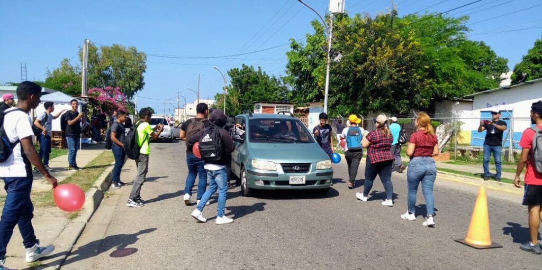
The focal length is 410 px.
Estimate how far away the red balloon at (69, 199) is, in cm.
421.9
